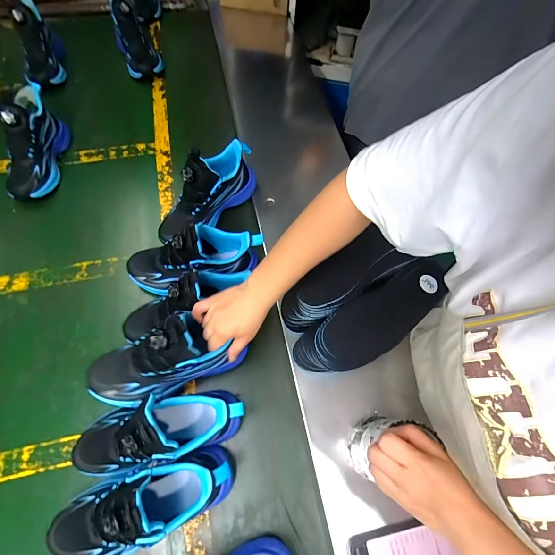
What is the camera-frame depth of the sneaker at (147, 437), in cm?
40.7
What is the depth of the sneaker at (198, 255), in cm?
52.2
